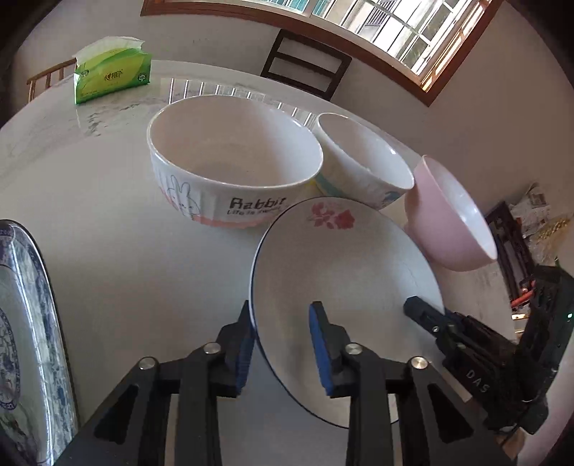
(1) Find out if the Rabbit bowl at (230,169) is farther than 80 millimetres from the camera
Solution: yes
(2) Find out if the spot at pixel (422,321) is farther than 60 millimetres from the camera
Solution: yes
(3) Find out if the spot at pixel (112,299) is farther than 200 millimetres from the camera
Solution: no
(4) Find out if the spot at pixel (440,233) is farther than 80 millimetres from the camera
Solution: yes
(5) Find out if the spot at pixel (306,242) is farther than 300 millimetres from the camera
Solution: no
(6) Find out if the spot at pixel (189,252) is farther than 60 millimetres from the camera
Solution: yes
